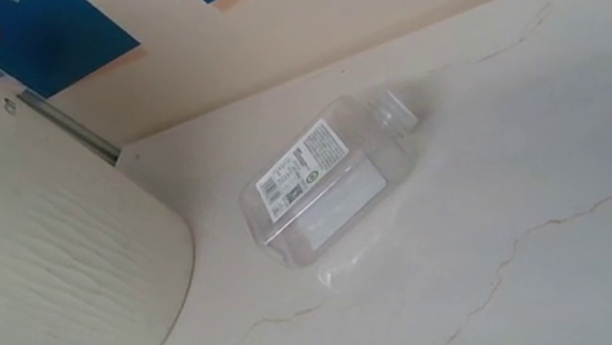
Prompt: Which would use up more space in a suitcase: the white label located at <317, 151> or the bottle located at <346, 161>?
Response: the bottle

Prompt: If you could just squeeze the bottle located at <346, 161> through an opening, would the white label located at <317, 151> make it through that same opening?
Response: yes

